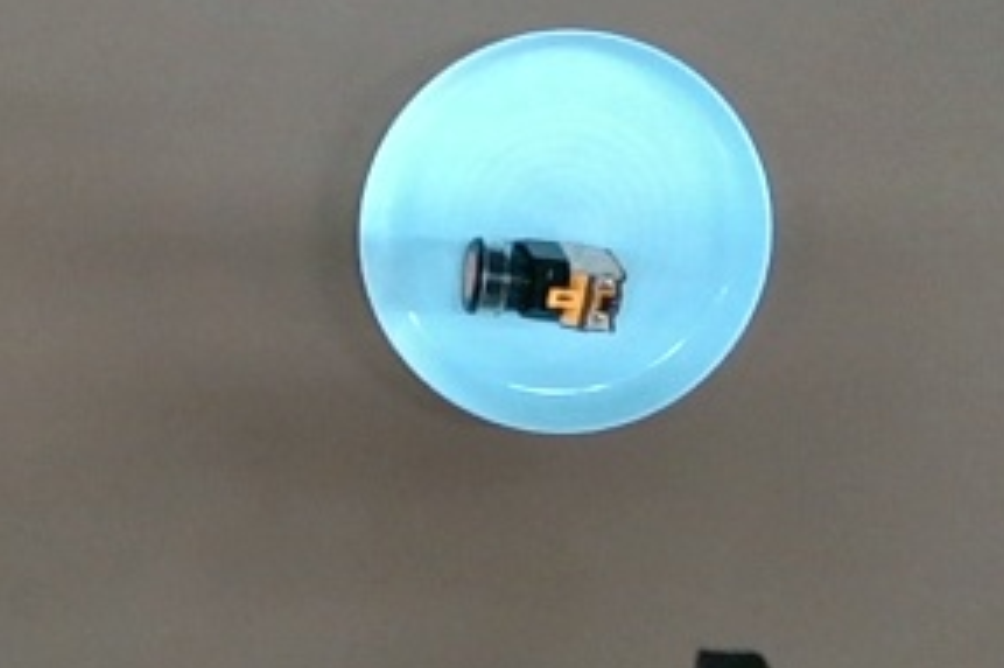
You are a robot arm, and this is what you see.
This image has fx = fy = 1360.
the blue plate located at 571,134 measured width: 184mm
